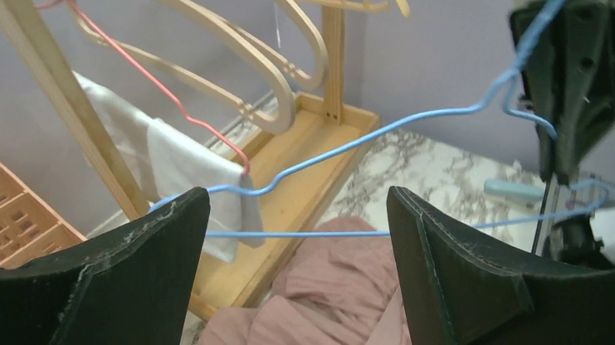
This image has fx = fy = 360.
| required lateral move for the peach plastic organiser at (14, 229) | left |
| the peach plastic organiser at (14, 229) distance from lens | 420 millimetres |
